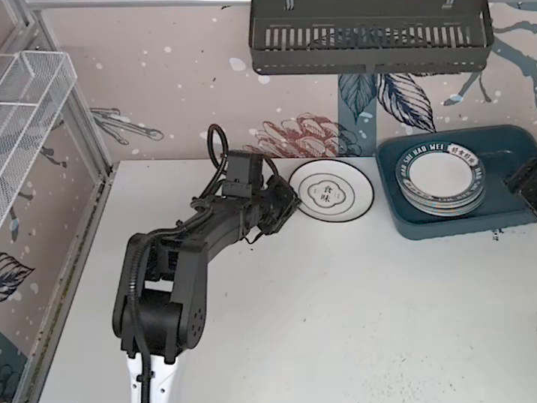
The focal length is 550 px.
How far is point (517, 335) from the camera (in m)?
0.957
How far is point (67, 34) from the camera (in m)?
1.028
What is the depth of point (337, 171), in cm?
116.3
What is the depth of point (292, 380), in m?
0.907
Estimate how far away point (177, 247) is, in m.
0.660
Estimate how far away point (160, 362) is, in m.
0.623
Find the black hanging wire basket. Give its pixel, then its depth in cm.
(334, 34), 107.5 cm
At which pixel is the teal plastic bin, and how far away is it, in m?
(411, 221), 1.076 m
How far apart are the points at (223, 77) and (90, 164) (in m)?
0.382
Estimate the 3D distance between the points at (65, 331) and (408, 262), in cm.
64.3
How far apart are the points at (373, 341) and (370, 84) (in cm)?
52.0
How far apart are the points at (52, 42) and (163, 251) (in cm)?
60.4
